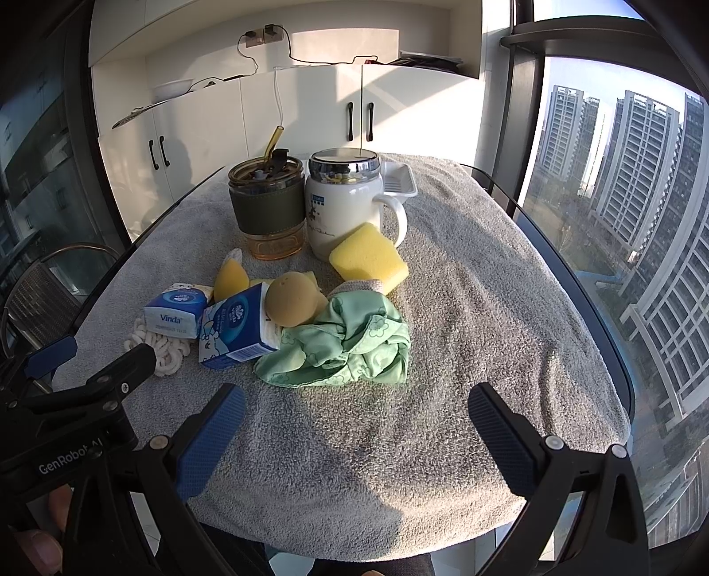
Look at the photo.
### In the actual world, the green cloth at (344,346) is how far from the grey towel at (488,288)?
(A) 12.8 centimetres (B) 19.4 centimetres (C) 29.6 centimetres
B

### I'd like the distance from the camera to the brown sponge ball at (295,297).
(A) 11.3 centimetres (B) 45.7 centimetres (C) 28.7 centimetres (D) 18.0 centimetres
D

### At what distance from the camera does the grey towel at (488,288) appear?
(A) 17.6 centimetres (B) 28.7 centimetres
B

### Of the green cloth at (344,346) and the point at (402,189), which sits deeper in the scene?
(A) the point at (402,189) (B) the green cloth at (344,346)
A

